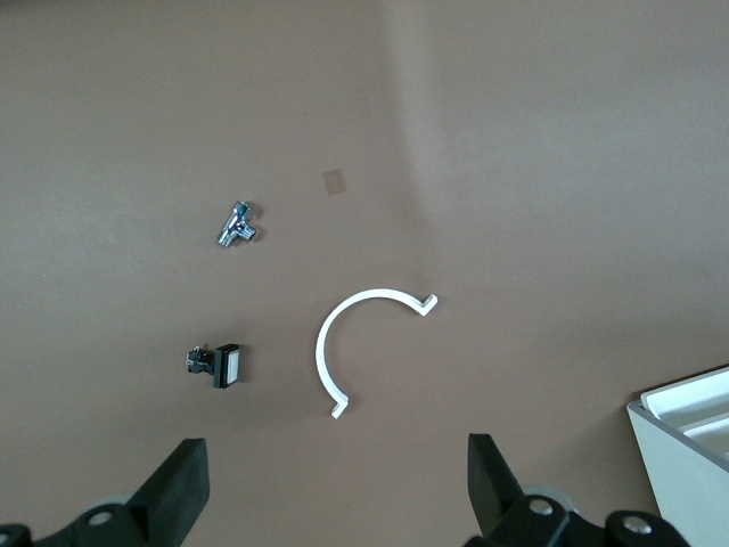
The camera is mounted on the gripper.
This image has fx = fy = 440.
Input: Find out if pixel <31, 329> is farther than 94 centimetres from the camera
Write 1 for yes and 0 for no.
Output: 0
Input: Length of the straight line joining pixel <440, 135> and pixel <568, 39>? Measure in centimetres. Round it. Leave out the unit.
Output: 19
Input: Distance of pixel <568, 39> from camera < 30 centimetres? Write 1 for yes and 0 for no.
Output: 0
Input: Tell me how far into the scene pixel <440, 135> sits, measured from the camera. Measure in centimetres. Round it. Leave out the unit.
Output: 55
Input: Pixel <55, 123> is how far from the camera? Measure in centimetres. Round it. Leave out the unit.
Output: 55
